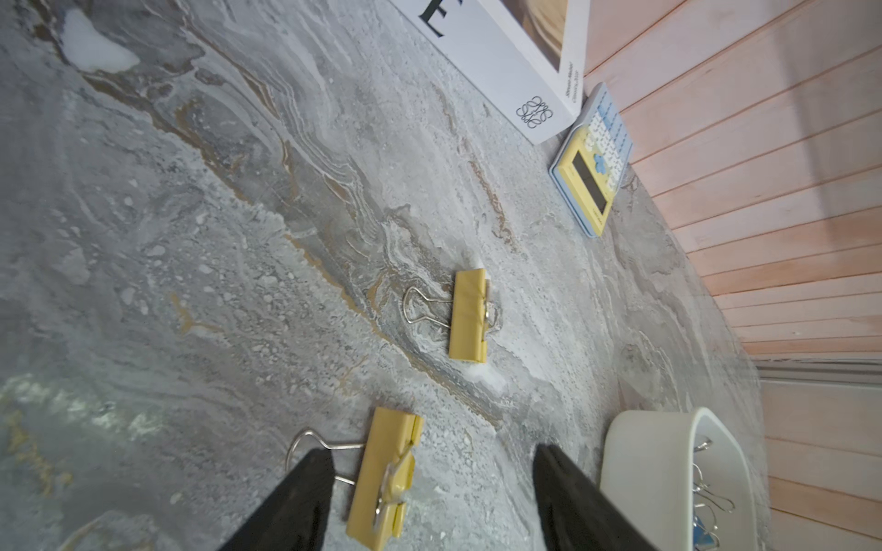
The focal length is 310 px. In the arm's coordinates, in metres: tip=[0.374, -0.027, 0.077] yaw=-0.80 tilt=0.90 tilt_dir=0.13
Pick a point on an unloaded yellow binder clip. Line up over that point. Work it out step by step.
Unloaded yellow binder clip: at (386, 477)
Where the gripper would land: (353, 422)
Gap right in the image ≈ 0.008 m
Gap up in the image ≈ -0.019 m
Image right, in the arm's axes = (cos(yaw), sin(yaw)) = (cos(-0.80), sin(-0.80)) = (0.697, -0.717)
Image up, in the arm's axes = (-sin(yaw), cos(yaw)) = (0.717, 0.697)
Move = gap right · image right + gap up · image up = 0.008 · (0.697, -0.717) + (-0.019) · (0.717, 0.697) = (-0.008, -0.019) m
Goal = tip + move = (0.374, -0.027) + (-0.008, -0.019) = (0.366, -0.046) m
Distance to move = √((-0.008)² + (-0.019)²) = 0.021 m
Lined up before moving (within 0.02 m)? 0.021 ≥ 0.02, so no
